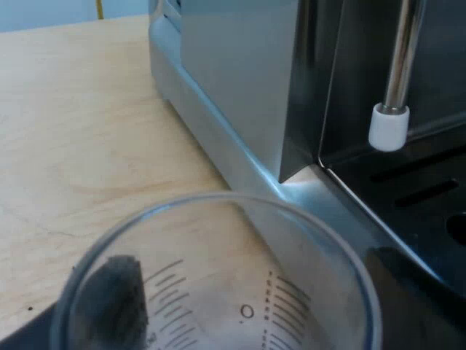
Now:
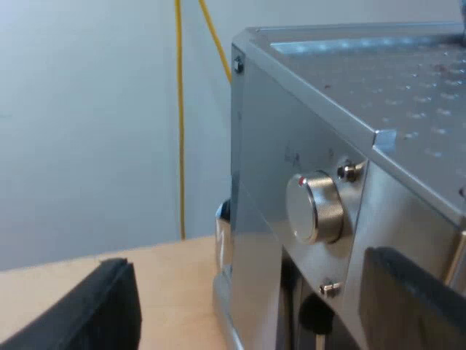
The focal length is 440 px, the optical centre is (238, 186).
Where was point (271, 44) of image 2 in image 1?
out of view
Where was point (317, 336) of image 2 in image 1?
out of view
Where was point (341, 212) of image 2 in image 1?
out of view
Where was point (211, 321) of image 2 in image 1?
[155, 104]
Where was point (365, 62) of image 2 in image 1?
out of view
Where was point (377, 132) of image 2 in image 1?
out of view
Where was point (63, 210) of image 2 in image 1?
out of view
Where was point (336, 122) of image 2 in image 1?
out of view
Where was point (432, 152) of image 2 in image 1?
out of view
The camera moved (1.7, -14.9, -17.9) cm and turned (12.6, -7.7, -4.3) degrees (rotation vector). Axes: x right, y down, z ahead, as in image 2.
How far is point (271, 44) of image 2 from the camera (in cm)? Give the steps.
Match in image 1: out of view, so can't triangulate
Estimated depth ≈ 30.1 cm
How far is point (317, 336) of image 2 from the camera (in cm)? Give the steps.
Match in image 1: out of view, so can't triangulate
Estimated depth ≈ 30.5 cm
